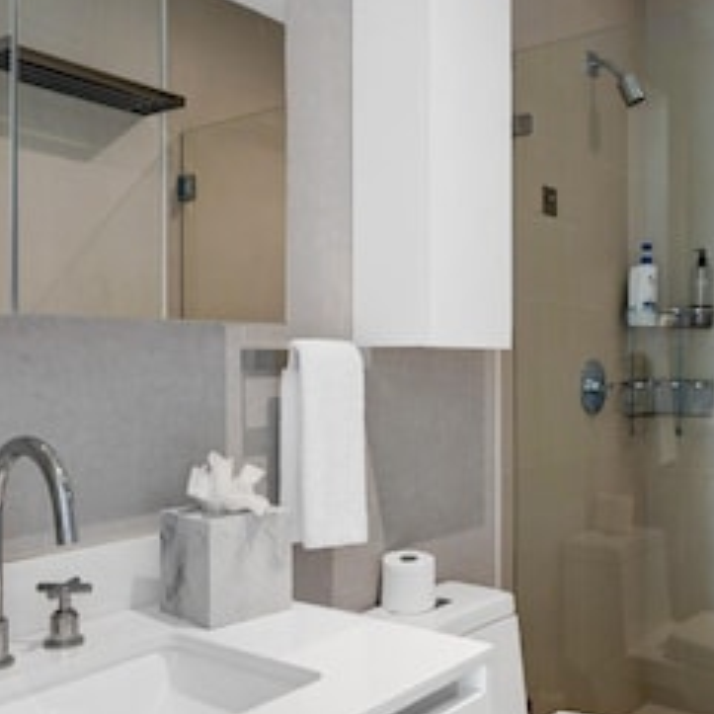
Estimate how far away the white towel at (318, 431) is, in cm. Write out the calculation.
Endpoints: (319, 339), (326, 549)
Real size ≈ 35.4 cm
Size in pixels = √((326 − 319)² + (549 − 339)²) = 210 px
Focal length ≈ 880 px
Distance from the camera = focal length × real size / size in pixels = 880 × 35.4 / 210 = 148.3 cm
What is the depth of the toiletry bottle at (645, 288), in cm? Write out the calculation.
Endpoints: (643, 241), (643, 325)
Real size ≈ 22.8 cm
Size in pixels = 325 − 241 = 84 px
Distance from the camera = focal length × real size / size in pixels = 880 × 22.8 / 84 = 238.9 cm
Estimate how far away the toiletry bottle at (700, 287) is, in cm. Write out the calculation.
Endpoints: (702, 247), (702, 328)
Real size ≈ 21.5 cm
Size in pixels = 328 − 247 = 81 px
Distance from the camera = focal length × real size / size in pixels = 880 × 21.5 / 81 = 233.6 cm
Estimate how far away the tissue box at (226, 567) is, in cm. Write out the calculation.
Endpoints: (159, 567), (292, 567)
Real size ≈ 19.0 cm
Size in pixels = 292 − 159 = 133 px
Distance from the camera = focal length × real size / size in pixels = 880 × 19.0 / 133 = 125.7 cm
